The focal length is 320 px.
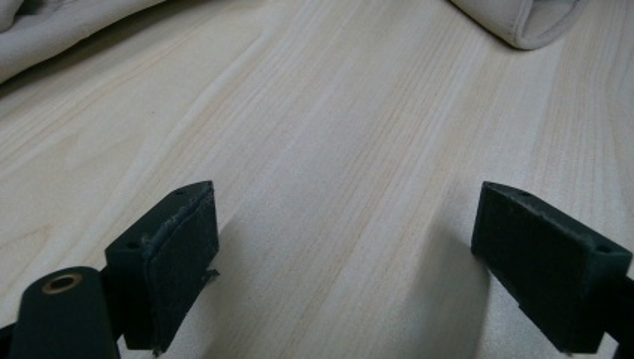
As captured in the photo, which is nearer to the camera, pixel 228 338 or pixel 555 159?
pixel 228 338

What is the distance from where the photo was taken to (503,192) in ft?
0.26

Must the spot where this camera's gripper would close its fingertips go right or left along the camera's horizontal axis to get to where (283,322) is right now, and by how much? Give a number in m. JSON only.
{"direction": "left", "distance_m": 0.020}

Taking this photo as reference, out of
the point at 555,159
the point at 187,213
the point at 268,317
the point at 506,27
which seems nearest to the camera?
the point at 187,213

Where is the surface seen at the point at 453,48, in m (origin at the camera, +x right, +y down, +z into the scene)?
(0.063, -0.060, 0.147)

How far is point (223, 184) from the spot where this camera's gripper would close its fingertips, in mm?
43

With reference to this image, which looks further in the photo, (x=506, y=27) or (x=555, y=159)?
(x=506, y=27)

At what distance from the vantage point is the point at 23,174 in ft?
0.38

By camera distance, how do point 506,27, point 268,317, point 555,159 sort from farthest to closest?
1. point 506,27
2. point 555,159
3. point 268,317

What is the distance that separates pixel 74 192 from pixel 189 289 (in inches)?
2.83

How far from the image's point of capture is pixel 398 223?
108 millimetres

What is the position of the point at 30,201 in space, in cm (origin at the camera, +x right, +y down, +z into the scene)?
(-9.8, 0.8, 11.1)

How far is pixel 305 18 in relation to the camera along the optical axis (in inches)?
6.16

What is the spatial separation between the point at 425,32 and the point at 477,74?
0.108ft

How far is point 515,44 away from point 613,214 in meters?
0.08

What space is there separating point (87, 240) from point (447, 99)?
0.466 ft

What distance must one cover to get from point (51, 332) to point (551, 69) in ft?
0.61

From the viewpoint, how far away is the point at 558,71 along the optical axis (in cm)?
14.1

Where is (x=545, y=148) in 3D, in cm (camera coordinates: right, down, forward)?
(8.7, -1.1, 12.2)

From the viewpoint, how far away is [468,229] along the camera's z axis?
10.7 cm

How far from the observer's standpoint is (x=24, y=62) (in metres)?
0.13

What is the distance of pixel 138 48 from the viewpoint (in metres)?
0.15

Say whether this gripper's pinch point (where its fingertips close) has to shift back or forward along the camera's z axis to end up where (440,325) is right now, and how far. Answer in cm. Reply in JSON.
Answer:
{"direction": "back", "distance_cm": 1.9}

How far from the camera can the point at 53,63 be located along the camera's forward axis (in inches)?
5.56

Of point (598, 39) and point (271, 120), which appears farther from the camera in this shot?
point (598, 39)

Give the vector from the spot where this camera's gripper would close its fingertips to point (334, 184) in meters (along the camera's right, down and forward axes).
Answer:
(-0.004, -0.005, 0.002)

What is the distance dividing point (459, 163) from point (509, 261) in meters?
0.05
